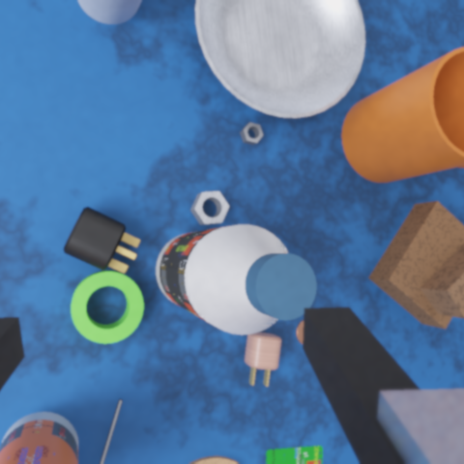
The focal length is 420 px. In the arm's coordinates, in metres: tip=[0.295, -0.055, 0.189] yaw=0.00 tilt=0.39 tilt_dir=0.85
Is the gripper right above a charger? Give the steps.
Charger: pixel (99, 240)
Going straight down, the gripper lands at: (112, 280)
Error right in the picture ~ -0.009 m
Error up in the picture ~ 0.030 m
Picture right, in the arm's axes = (cos(yaw), sin(yaw)) = (cos(0.00), sin(0.00)) = (1.000, 0.000)
Picture up, in the arm's axes = (-sin(yaw), cos(yaw)) = (0.000, 1.000)
Move = error right * picture right + error up * picture up = -0.009 * (1.000, 0.000) + 0.030 * (0.000, 1.000) = (-0.009, 0.030) m
Goal = tip + move = (0.295, -0.055) + (-0.009, 0.030) = (0.286, -0.025) m
Distance to move = sqrt((-0.009)**2 + 0.030**2) = 0.031 m
Lined up (within 0.02 m)? 0.031 >= 0.02, so no
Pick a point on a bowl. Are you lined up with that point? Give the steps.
Bowl: pixel (283, 51)
Going straight down, the gripper lands at: (112, 280)
Error right in the picture ~ 0.157 m
Error up in the picture ~ 0.193 m
Picture right, in the arm's axes = (cos(yaw), sin(yaw)) = (cos(0.00), sin(0.00)) = (1.000, 0.000)
Picture up, in the arm's axes = (-sin(yaw), cos(yaw)) = (0.000, 1.000)
Move = error right * picture right + error up * picture up = 0.157 * (1.000, 0.000) + 0.193 * (0.000, 1.000) = (0.157, 0.193) m
Goal = tip + move = (0.295, -0.055) + (0.157, 0.193) = (0.452, 0.138) m
Distance to move = sqrt(0.157**2 + 0.193**2) = 0.249 m
Lined up (within 0.02 m)? 0.249 >= 0.02, so no
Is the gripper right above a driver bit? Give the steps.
Driver bit: pixel (110, 431)
Going straight down, the gripper lands at: (112, 280)
Error right in the picture ~ -0.003 m
Error up in the picture ~ -0.117 m
Picture right, in the arm's axes = (cos(yaw), sin(yaw)) = (cos(0.00), sin(0.00)) = (1.000, 0.000)
Picture up, in the arm's axes = (-sin(yaw), cos(yaw)) = (0.000, 1.000)
Move = error right * picture right + error up * picture up = -0.003 * (1.000, 0.000) + (-0.117) * (0.000, 1.000) = (-0.003, -0.117) m
Goal = tip + move = (0.295, -0.055) + (-0.003, -0.117) = (0.292, -0.172) m
Distance to move = sqrt((-0.003)**2 + (-0.117)**2) = 0.117 m
Lined up (within 0.02 m)? 0.117 >= 0.02, so no
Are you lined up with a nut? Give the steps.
Nut: pixel (218, 204)
Going straight down, the gripper lands at: (112, 280)
Error right in the picture ~ 0.090 m
Error up in the picture ~ 0.057 m
Picture right, in the arm's axes = (cos(yaw), sin(yaw)) = (cos(0.00), sin(0.00)) = (1.000, 0.000)
Picture up, in the arm's axes = (-sin(yaw), cos(yaw)) = (0.000, 1.000)
Move = error right * picture right + error up * picture up = 0.090 * (1.000, 0.000) + 0.057 * (0.000, 1.000) = (0.090, 0.057) m
Goal = tip + move = (0.295, -0.055) + (0.090, 0.057) = (0.385, 0.002) m
Distance to move = sqrt(0.090**2 + 0.057**2) = 0.107 m
Lined up (within 0.02 m)? 0.107 >= 0.02, so no
